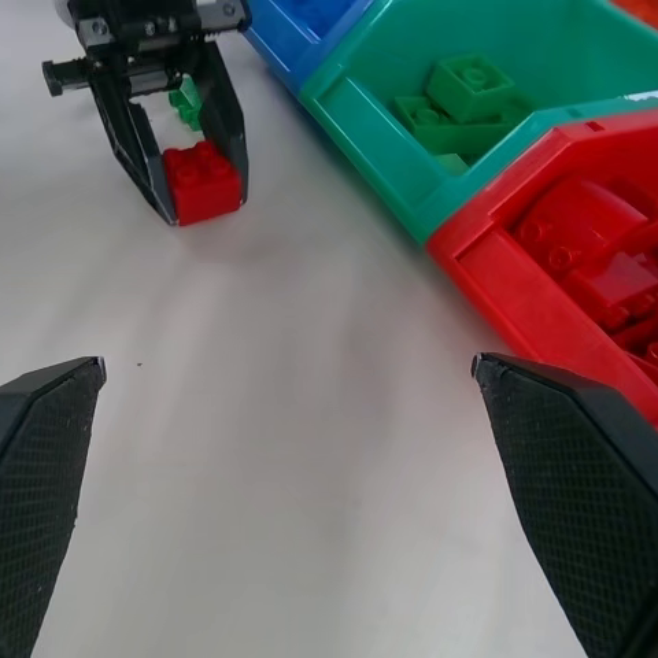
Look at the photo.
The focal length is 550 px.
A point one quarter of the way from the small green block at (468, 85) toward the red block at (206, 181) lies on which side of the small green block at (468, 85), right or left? Left.
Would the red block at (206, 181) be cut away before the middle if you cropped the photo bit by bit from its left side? Yes.
